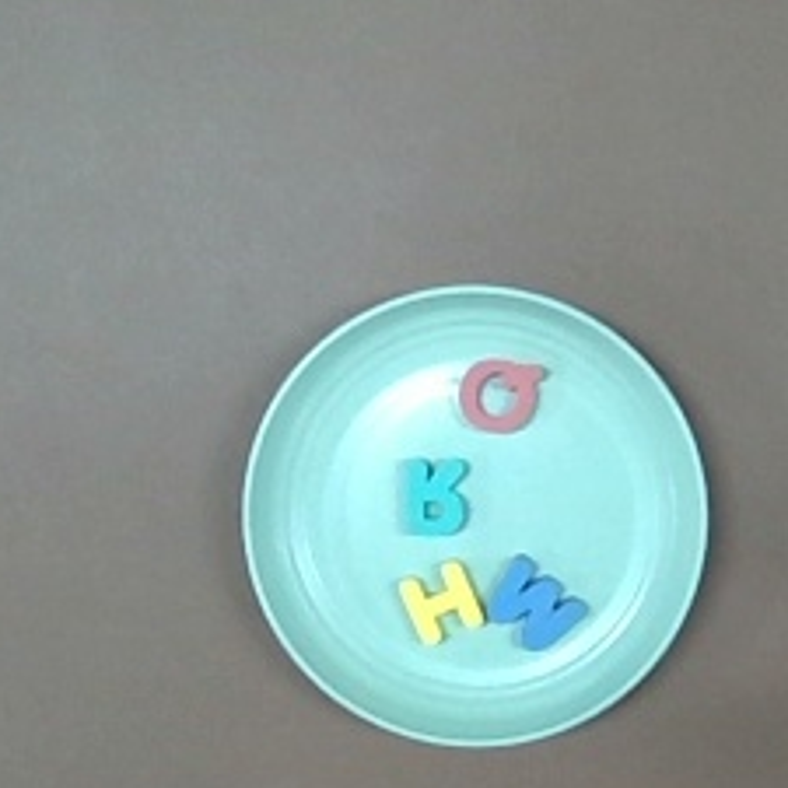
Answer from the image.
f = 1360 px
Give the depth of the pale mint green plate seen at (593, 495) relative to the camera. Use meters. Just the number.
0.601

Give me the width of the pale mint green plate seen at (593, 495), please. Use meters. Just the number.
0.199

